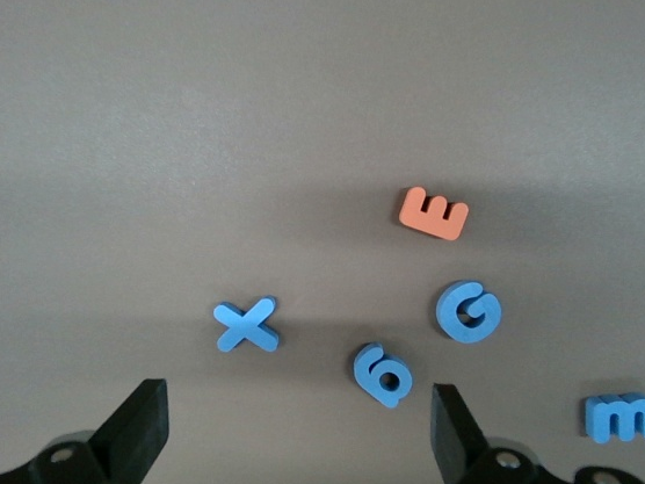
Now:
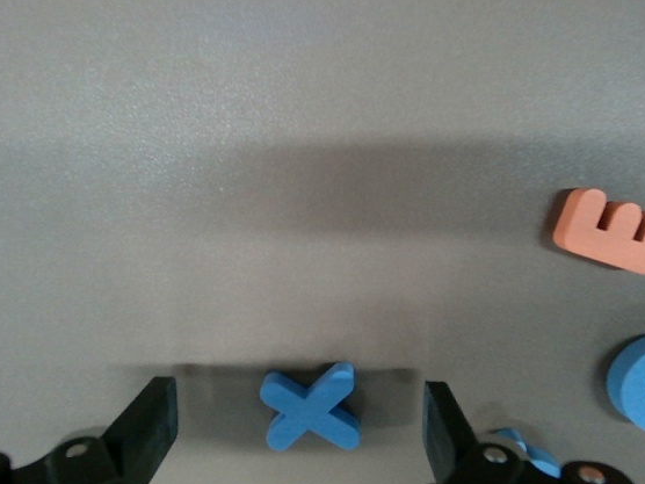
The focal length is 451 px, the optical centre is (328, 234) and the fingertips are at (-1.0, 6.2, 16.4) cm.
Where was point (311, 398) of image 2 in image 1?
[247, 316]
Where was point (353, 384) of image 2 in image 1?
[273, 308]
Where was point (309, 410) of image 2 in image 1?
[245, 324]
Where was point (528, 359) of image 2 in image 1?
[386, 296]
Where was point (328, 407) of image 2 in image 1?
[257, 322]
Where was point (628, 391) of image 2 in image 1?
[443, 315]
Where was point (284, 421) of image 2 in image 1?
[229, 332]
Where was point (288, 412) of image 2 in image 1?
[231, 325]
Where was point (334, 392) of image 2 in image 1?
[261, 312]
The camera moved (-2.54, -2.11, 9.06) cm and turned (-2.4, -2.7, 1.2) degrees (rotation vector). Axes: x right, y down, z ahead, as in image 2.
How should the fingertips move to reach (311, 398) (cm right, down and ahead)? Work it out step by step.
Match in image 1: (247, 316)
Lens distortion: small
Corrected for the turn = (247, 316) rotated by (2.4, 2.7, -1.2) degrees = (271, 298)
Parallax in y = 298 - 398 = -100 px
Pixels from centre = 298 - 234 = 64 px
Depth = (focal length * move down - pixels from centre * move ahead) / parallax = (451 * (-2.11) - 64 * 9.06) / (-100) = (-951.61 - 579.84) / (-100) = -1531.45 / (-100) = 15.3 cm
Right of the camera = (x - centre x) * depth / focal length = (311 - 328) * 15.3 / 451 = -0.6 cm
Down from the camera = (y - centre y) * depth / focal length = (398 - 234) * 15.3 / 451 = 5.6 cm
From the fingertips = (right, down, depth) - fingertips = (-0.6, 5.6, 15.3) - (-1.0, 6.2, 16.4) = (0.4, -0.6, -1.1) cm
Would the fingertips close on that exact spot? yes
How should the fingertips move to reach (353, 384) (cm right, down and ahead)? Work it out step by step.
Match in image 1: (273, 308)
Lens distortion: small
Corrected for the turn = (273, 308) rotated by (2.4, 2.7, -1.2) degrees = (296, 289)
Parallax in y = 289 - 384 = -95 px
Pixels from centre = 289 - 234 = 55 px
Depth = (focal length * move down - pixels from centre * move ahead) / parallax = (451 * (-2.11) - 55 * 9.06) / (-95) = (-951.61 - 498.3) / (-95) = -1449.91 / (-95) = 15.3 cm
Right of the camera = (x - centre x) * depth / focal length = (353 - 328) * 15.3 / 451 = 0.8 cm
Down from the camera = (y - centre y) * depth / focal length = (384 - 234) * 15.3 / 451 = 5.1 cm
From the fingertips = (right, down, depth) - fingertips = (0.8, 5.1, 15.3) - (-1.0, 6.2, 16.4) = (1.8, -1.1, -1.1) cm
Would the fingertips close on that exact spot? maybe
